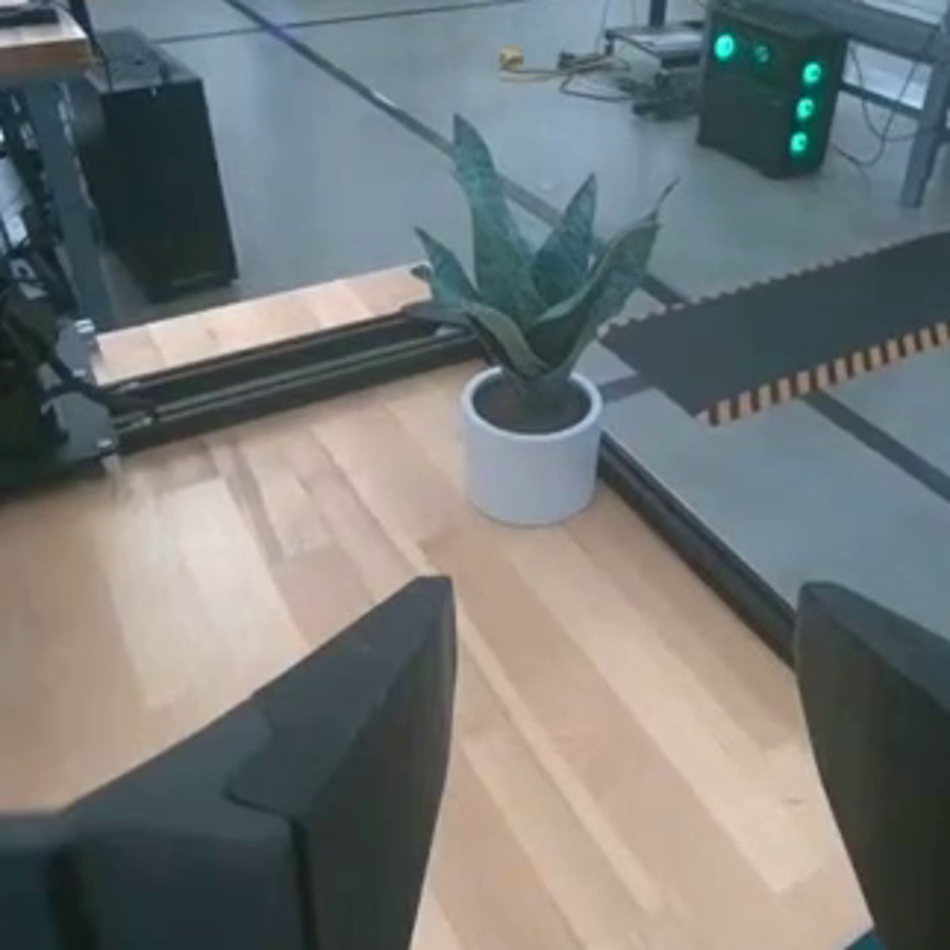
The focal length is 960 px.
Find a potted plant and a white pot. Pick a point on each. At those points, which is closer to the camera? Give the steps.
Potted plant: pixel (536, 301), depth ≈ 57.8 cm
White pot: pixel (530, 480), depth ≈ 64.2 cm
Comparison: 57.8 < 64.2
Closer to the camera: potted plant
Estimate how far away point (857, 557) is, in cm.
195.5
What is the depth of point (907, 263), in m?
3.061
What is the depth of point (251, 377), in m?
0.786
